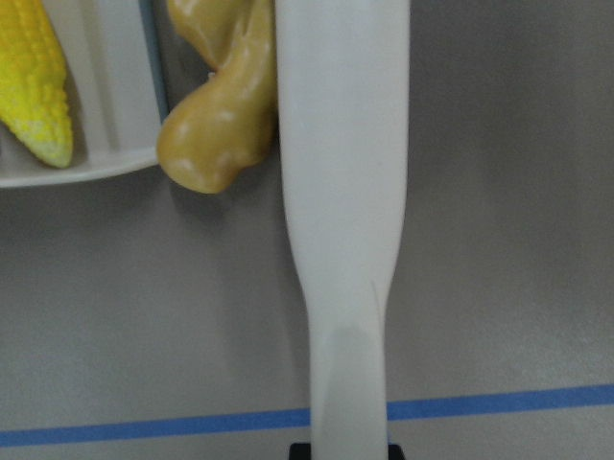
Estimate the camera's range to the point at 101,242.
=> 0.22 metres
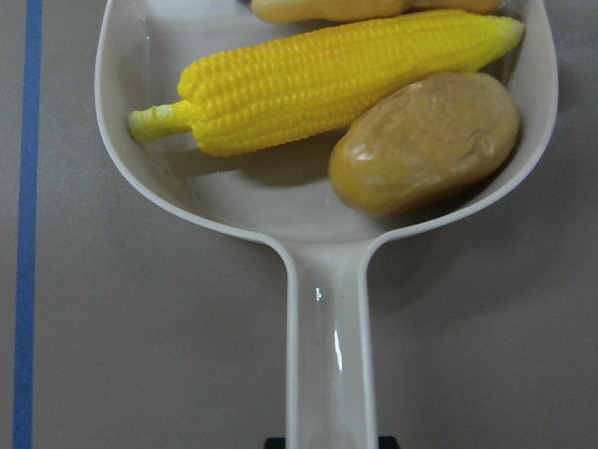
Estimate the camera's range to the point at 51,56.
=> 0.27 metres
